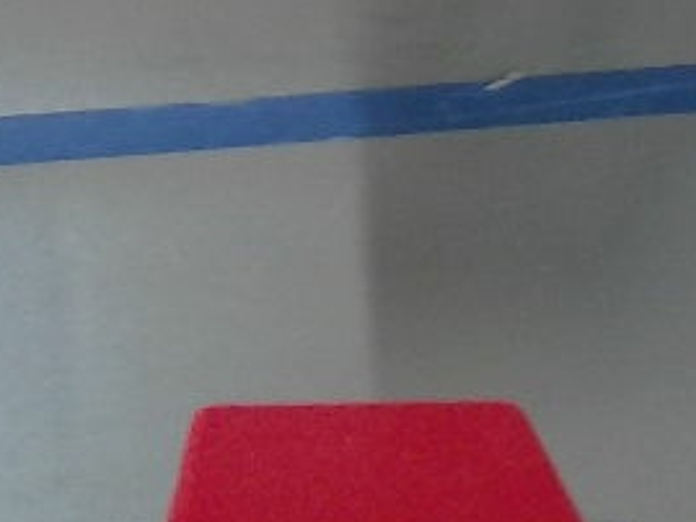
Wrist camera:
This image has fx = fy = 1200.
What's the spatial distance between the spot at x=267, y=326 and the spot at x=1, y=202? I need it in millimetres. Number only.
60
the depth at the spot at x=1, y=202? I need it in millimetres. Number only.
240
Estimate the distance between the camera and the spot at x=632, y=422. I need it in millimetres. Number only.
262
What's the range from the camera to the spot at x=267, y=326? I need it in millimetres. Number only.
251
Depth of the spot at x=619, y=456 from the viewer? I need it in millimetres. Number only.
264
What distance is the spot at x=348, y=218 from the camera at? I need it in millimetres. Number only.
247
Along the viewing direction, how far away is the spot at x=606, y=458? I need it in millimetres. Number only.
264
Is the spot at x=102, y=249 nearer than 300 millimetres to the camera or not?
Yes
